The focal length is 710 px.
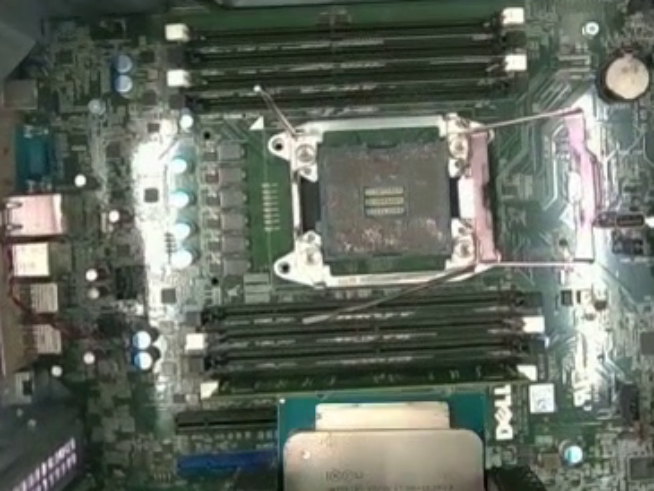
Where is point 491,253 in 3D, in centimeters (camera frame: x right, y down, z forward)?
(7.5, 0.4, 31.9)

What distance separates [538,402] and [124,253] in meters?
0.204

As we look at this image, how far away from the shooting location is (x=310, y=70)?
0.322m

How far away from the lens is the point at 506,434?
330 mm

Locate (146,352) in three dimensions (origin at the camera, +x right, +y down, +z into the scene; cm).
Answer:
(-8.2, 4.8, 32.4)

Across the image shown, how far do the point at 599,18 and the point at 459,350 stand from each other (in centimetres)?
16.7

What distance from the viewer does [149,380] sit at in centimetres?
33.1

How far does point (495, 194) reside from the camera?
32.6cm

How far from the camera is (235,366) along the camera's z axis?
32.6 centimetres

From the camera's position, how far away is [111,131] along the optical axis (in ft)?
1.072

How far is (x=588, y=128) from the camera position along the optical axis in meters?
0.324

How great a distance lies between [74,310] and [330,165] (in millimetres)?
135

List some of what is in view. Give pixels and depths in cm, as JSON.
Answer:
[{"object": "open cpu socket", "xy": [384, 203], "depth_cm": 32.4}]

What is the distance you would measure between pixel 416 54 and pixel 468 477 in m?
0.220

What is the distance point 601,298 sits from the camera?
327 millimetres
